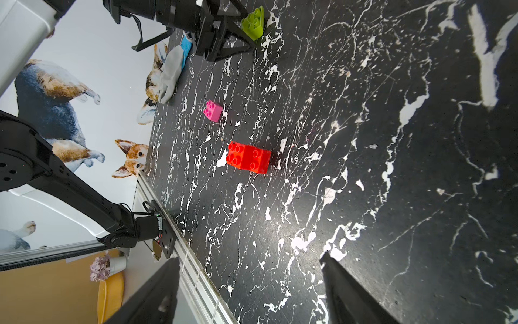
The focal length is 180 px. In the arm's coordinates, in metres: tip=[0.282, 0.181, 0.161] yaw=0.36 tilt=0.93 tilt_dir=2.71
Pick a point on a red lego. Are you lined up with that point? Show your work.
Red lego: at (249, 158)
Going straight down, the gripper lands at: (345, 229)
Error right in the picture ≈ -0.105 m
Error up in the picture ≈ 0.080 m
Picture right, in the arm's axes = (cos(yaw), sin(yaw)) = (cos(0.36), sin(0.36)) = (0.936, 0.352)
Picture up, in the arm's axes = (-sin(yaw), cos(yaw)) = (-0.352, 0.936)
Move = error right × picture right + error up × picture up = -0.105 × (0.936, 0.352) + 0.080 × (-0.352, 0.936) = (-0.126, 0.038) m
Goal = tip + move = (0.282, 0.181) + (-0.126, 0.038) = (0.156, 0.219) m
Length of the move = √((-0.126)² + 0.038²) = 0.132 m
Lined up (within 0.02 m)? 0.132 ≥ 0.02, so no
